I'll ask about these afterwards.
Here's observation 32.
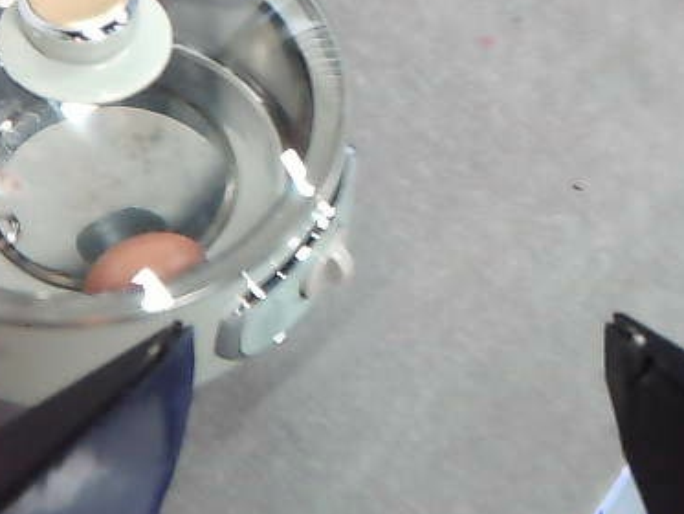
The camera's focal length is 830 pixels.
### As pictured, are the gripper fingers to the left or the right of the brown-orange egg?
Right

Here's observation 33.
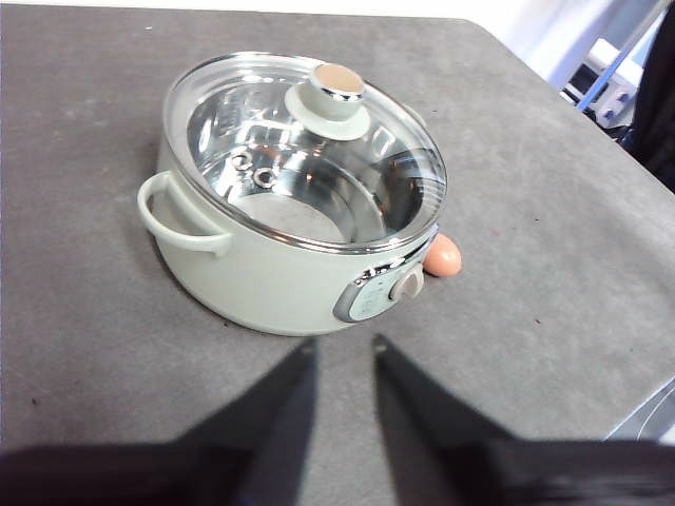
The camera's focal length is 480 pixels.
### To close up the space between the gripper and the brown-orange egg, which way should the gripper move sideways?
Right

